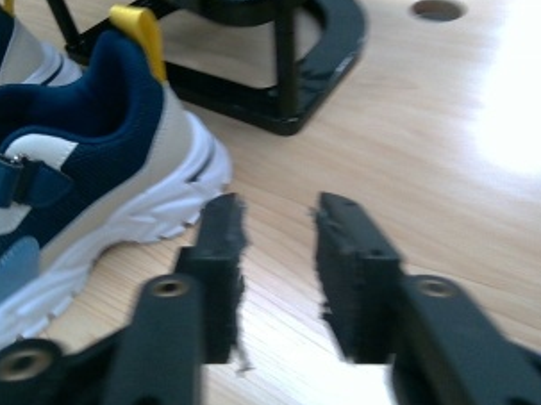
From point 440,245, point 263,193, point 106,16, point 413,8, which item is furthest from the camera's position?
point 106,16

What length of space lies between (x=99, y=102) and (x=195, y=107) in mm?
110

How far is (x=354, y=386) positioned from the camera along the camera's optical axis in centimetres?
17.8

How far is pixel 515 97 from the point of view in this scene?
29.9 cm

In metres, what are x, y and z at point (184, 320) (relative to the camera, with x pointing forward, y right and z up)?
(0.061, -0.014, -0.019)

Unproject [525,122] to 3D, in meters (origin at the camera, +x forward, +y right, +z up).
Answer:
(0.281, 0.177, 0.056)

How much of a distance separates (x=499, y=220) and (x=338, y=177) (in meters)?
0.095

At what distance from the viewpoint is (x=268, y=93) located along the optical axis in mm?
301

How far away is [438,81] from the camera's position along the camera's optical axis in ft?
1.038

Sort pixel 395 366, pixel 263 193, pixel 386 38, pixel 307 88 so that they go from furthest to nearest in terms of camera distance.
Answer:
pixel 386 38 > pixel 307 88 > pixel 263 193 > pixel 395 366

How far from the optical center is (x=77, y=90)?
8.21 inches

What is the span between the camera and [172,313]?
63 mm

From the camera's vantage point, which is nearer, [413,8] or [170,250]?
[170,250]

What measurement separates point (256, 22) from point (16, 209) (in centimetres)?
16.0

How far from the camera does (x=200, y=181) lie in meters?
0.230

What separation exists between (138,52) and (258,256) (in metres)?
0.125

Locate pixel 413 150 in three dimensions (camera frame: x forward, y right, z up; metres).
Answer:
(0.270, 0.097, 0.035)

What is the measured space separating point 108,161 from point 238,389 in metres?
0.124

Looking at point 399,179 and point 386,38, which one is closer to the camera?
point 399,179

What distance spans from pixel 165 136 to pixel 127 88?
31mm

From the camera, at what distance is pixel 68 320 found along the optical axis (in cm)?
20.4

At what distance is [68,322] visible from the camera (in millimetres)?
204

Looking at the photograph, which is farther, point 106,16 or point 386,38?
point 106,16
